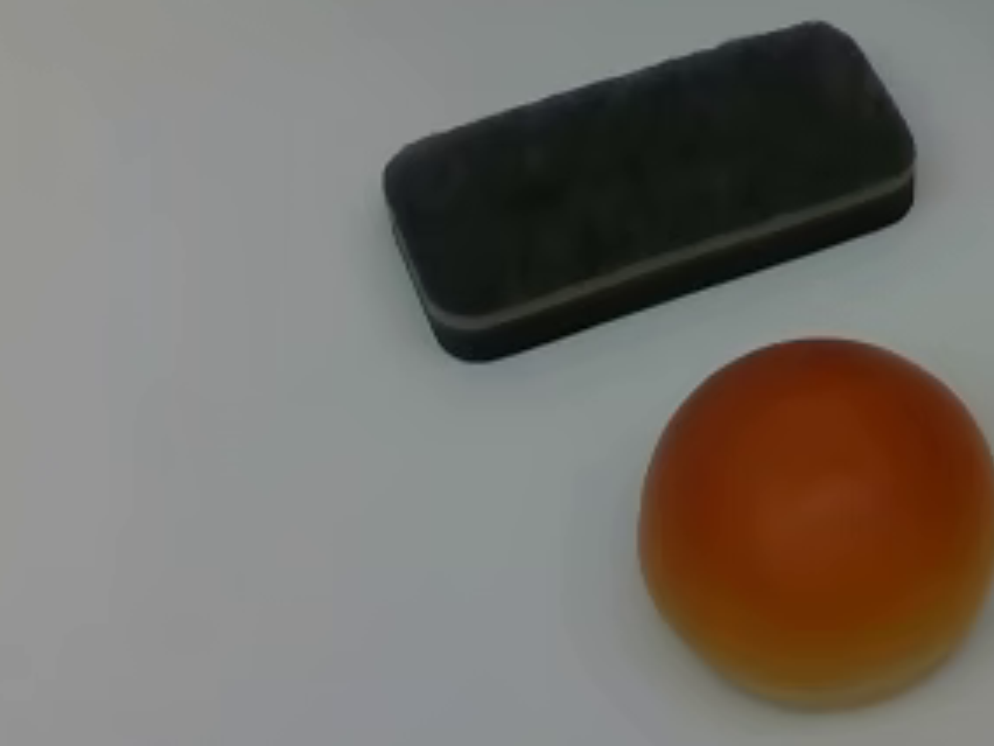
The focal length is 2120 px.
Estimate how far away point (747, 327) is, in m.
0.456
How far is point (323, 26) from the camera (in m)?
0.507
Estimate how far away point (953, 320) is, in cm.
45.9
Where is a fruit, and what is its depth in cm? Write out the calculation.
Pixel: (820, 513)
Edge pixels: (820, 341), (820, 705)
Size in the image = 705 - 341 = 364 px
Real size: about 6.7 cm
Depth = focal length * real size / size in the image = 2120 * 6.7 / 364 = 39.0 cm
